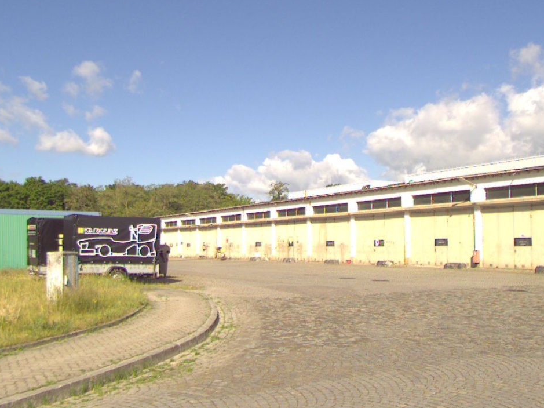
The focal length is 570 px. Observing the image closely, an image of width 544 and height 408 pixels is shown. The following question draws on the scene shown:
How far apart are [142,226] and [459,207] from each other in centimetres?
2442

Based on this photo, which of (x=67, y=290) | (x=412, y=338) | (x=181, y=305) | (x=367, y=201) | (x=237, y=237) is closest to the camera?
(x=412, y=338)

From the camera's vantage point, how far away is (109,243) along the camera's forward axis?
63.4 ft

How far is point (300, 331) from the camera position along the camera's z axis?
32.2ft

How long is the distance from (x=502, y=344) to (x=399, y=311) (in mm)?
3924

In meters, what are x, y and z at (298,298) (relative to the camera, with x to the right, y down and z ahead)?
(0.69, 2.39, 15.05)

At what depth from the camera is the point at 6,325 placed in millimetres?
8060

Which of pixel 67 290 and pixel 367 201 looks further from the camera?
pixel 367 201

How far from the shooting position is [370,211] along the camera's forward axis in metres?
44.8

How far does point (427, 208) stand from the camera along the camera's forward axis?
131ft

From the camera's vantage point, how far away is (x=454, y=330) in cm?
983

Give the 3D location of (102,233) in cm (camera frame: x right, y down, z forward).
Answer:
(-580, 95, 1912)

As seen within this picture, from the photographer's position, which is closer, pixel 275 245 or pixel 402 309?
pixel 402 309

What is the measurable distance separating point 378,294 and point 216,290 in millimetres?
4753

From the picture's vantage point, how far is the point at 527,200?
3371cm

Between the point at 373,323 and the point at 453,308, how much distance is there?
2.97 m

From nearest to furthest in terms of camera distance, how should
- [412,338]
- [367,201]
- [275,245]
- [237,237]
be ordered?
1. [412,338]
2. [367,201]
3. [275,245]
4. [237,237]

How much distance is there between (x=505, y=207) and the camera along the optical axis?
115 feet

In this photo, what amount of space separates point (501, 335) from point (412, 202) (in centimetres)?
3231

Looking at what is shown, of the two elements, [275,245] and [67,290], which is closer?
[67,290]

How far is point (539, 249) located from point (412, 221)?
32.0 ft

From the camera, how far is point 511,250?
3446 cm

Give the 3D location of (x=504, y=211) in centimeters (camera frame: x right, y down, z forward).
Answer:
(1386, 48, 3496)
